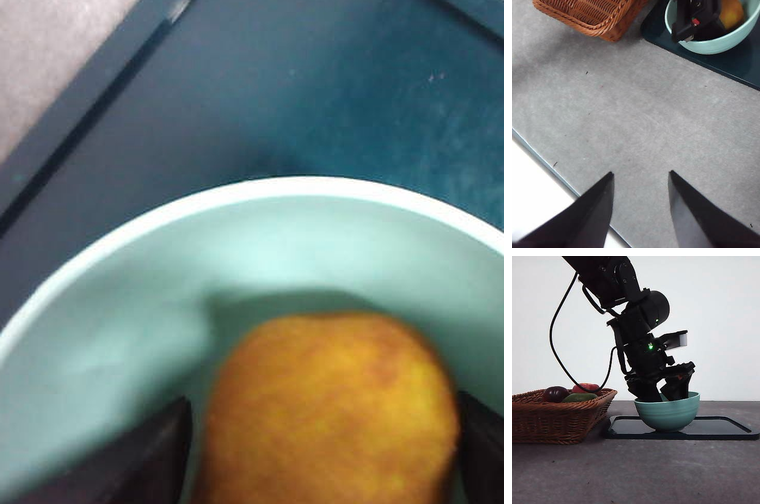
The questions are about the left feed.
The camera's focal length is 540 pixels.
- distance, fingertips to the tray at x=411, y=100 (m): 0.10
